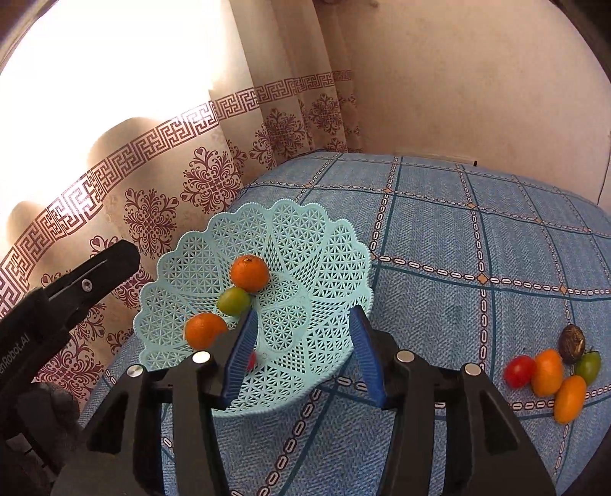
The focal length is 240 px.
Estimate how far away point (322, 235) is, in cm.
23.4
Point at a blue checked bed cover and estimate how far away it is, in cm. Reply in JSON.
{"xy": [477, 237], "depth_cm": 22.8}
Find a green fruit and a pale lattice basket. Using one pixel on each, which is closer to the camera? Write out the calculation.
Green fruit: pixel (234, 300), depth ≈ 20.9 cm
Pale lattice basket: pixel (325, 244), depth ≈ 23.0 cm
Depths: 20.9 < 23.0
Closer to the camera: green fruit
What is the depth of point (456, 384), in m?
0.06
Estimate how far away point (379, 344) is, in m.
0.09
